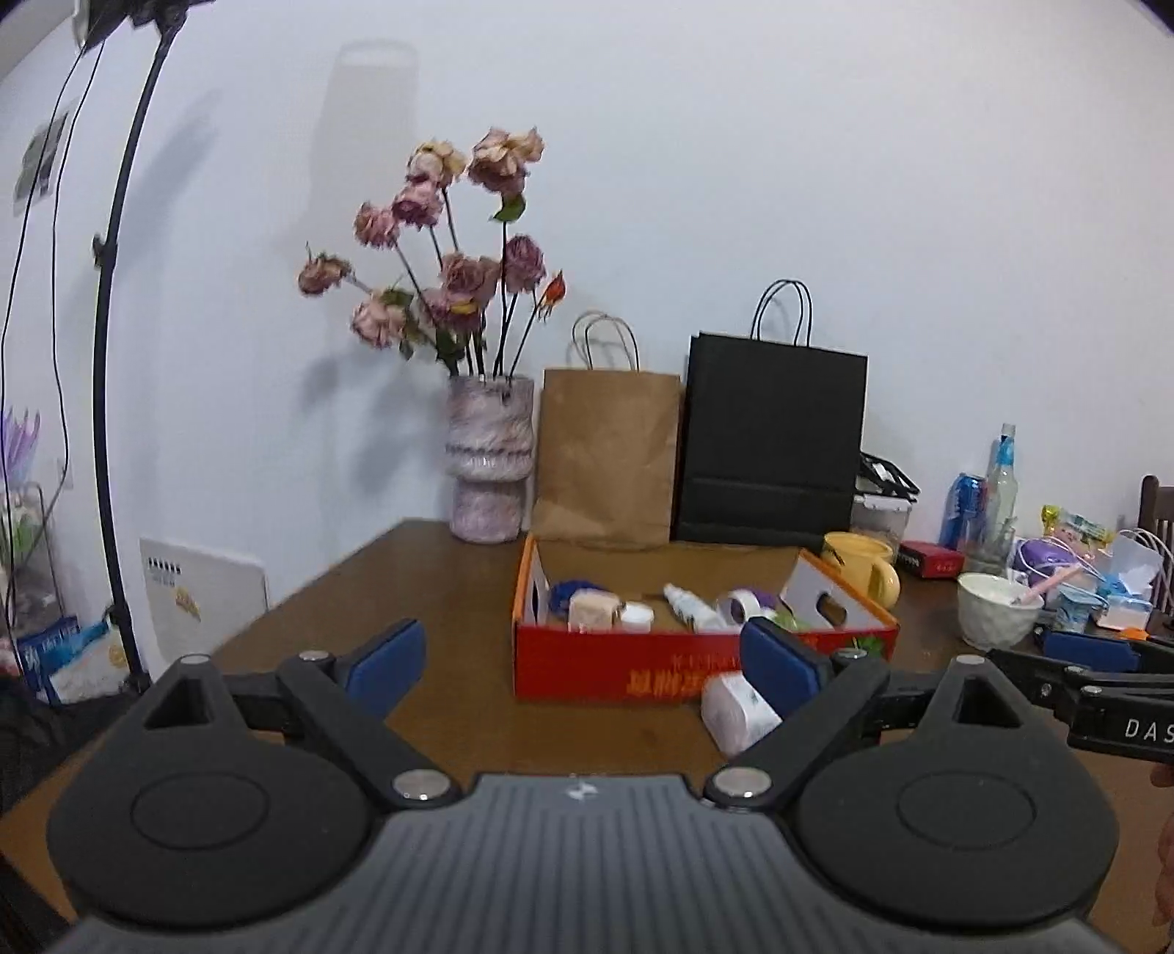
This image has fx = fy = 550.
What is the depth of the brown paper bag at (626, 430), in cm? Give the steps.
Real span ≈ 20.7 cm
Edge pixels: (538, 423), (677, 435)
Span in the image = √((677 − 538)² + (435 − 423)²) = 140 px
Depth = focal length × real span / span in the image = 550 × 20.7 / 140 = 81.3 cm
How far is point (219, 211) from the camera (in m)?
0.82
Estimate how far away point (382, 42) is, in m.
0.73
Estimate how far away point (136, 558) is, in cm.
100.3
